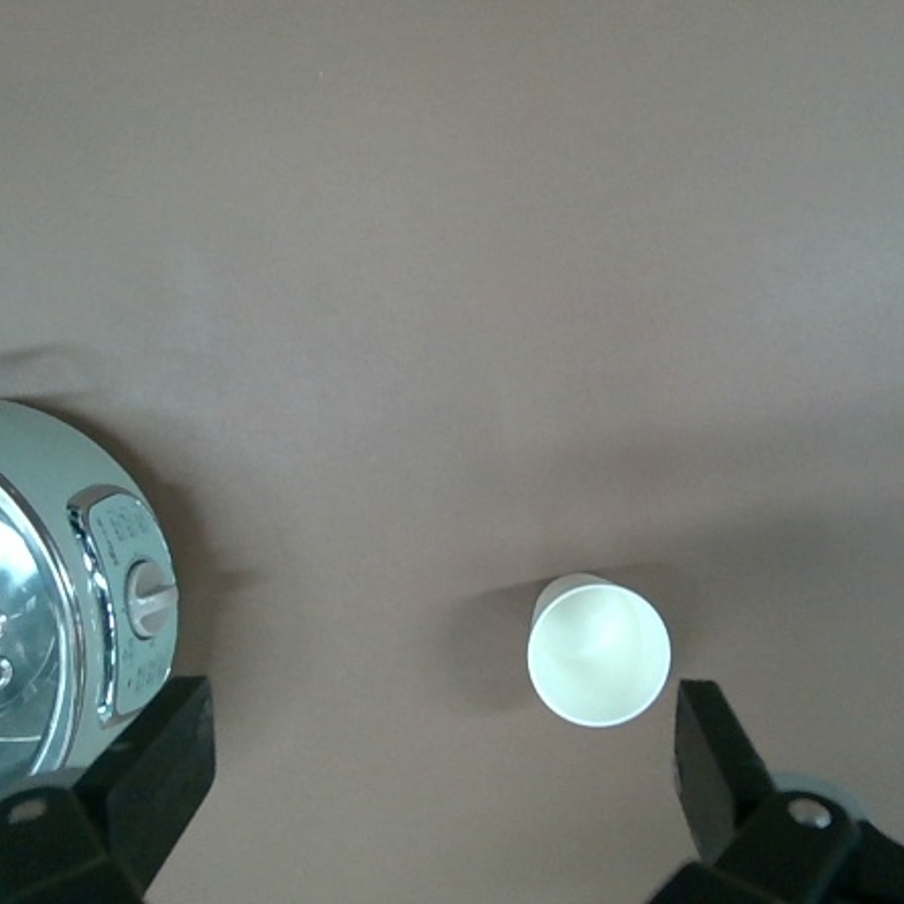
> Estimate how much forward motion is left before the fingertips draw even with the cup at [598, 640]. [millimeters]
Roughly 267 millimeters.
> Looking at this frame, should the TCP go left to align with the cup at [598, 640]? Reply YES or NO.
NO
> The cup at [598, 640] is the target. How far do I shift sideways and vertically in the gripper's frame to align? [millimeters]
Right: 68 millimeters, then down: 81 millimeters.
